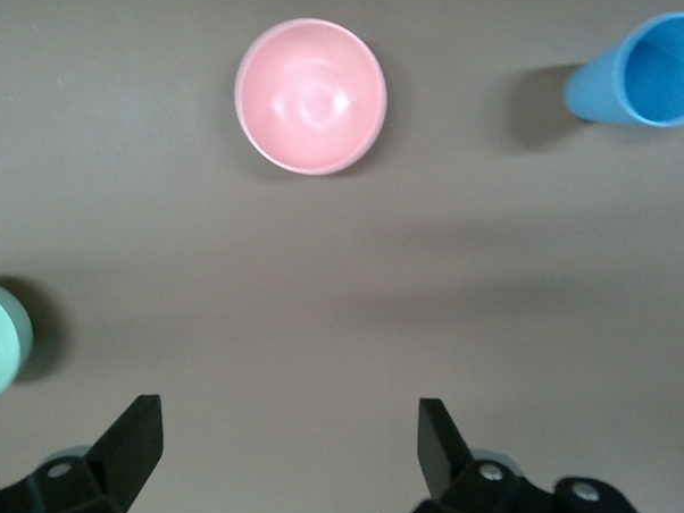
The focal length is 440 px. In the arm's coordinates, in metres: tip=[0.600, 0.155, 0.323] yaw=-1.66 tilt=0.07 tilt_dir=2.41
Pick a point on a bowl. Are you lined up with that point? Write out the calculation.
Bowl: pixel (309, 86)
Going straight down, the gripper lands at: (322, 252)
Offset right in the image ≈ -0.010 m
Offset up in the image ≈ 0.172 m
Image right, in the arm's axes = (cos(yaw), sin(yaw)) = (cos(-1.66), sin(-1.66)) = (-0.089, -0.996)
Image up, in the arm's axes = (-sin(yaw), cos(yaw)) = (0.996, -0.089)
Move = offset right × image right + offset up × image up = -0.010 × (-0.089, -0.996) + 0.172 × (0.996, -0.089) = (0.172, -0.005) m
Target = tip + move = (0.600, 0.155) + (0.172, -0.005) = (0.772, 0.150) m
Distance to move = √(0.172² + (-0.005)²) = 0.172 m
Lined up (within 0.02 m)? 0.172 ≥ 0.02, so no
